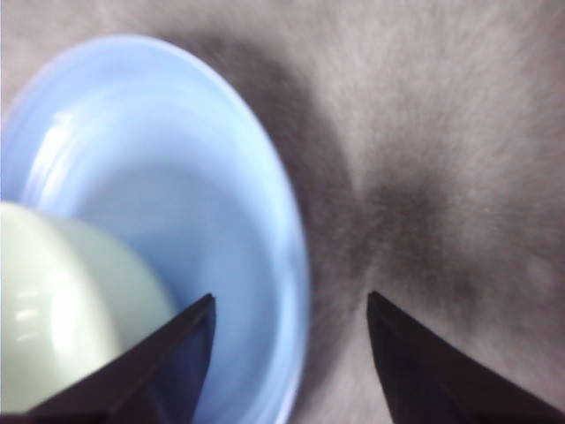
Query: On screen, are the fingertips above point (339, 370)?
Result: Yes.
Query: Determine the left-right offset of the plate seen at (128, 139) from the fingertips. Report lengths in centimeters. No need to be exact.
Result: In the left-right direction, the plate seen at (128, 139) is displaced from the claw by 8 centimeters left.
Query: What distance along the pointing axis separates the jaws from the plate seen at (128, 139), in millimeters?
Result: To be level with the plate seen at (128, 139), the gripper must still advance 84 millimeters.
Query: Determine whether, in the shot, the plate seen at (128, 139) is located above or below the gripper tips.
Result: In the shot, the plate seen at (128, 139) is above the gripper tips.
